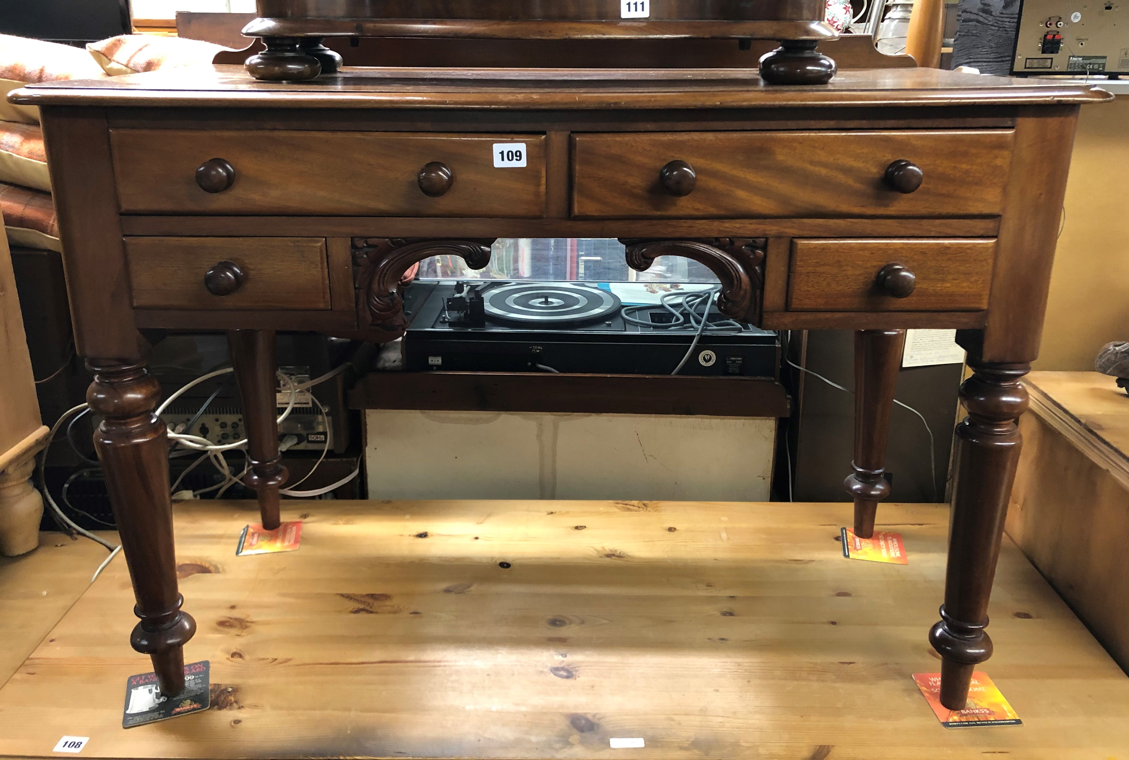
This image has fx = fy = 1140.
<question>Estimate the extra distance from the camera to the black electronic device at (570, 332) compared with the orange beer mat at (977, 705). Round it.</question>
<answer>0.3 meters</answer>
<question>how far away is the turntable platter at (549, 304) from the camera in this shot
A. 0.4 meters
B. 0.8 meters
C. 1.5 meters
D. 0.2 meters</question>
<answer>C</answer>
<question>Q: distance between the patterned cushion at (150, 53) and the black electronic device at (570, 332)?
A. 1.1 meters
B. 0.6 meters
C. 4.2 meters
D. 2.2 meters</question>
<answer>B</answer>
